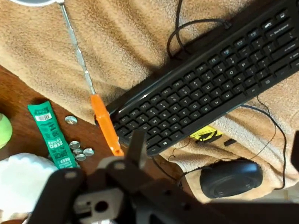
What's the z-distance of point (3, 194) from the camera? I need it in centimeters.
50.1 cm
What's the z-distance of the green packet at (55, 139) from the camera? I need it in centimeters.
46.5 cm
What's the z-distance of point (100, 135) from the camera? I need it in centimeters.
49.6 cm
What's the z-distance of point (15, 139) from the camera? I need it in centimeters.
48.3 cm
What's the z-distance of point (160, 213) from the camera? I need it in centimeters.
8.5 cm
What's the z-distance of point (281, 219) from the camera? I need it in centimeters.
8.5 cm
